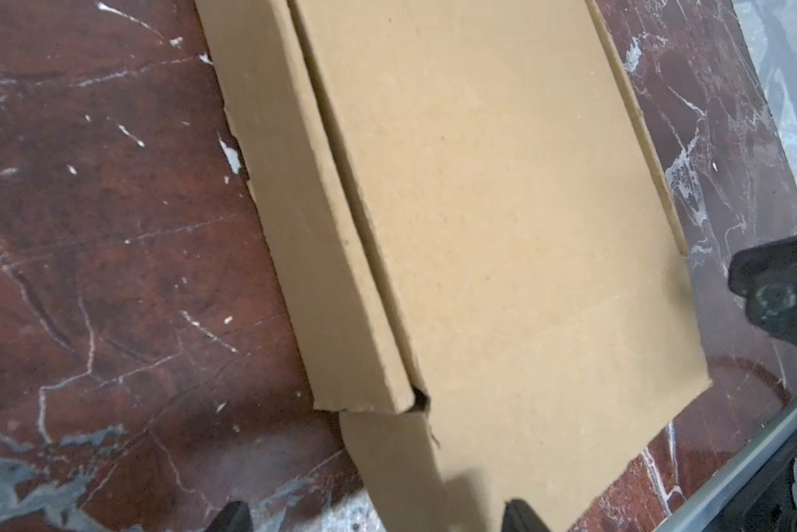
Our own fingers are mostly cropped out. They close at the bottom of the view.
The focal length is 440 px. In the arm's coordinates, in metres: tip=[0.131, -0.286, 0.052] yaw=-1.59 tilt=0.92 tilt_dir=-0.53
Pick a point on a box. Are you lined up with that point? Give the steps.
Box: pixel (405, 497)
Spot straight below the gripper: (301, 497)
Gap right in the picture ≈ 0.014 m
Gap up in the picture ≈ 0.003 m
Picture right, in the arm's axes = (cos(yaw), sin(yaw)) = (cos(-1.59), sin(-1.59)) = (-0.019, -1.000)
Picture up, in the arm's axes = (-sin(yaw), cos(yaw)) = (1.000, -0.019)
Move = gap right × picture right + gap up × picture up = 0.014 × (-0.019, -1.000) + 0.003 × (1.000, -0.019) = (0.003, -0.014) m
New position = tip + move = (0.131, -0.286) + (0.003, -0.014) = (0.134, -0.300) m
Length of the move = √(0.003² + (-0.014)²) = 0.014 m
Lined up (within 0.02 m)? 0.014 < 0.02, so yes
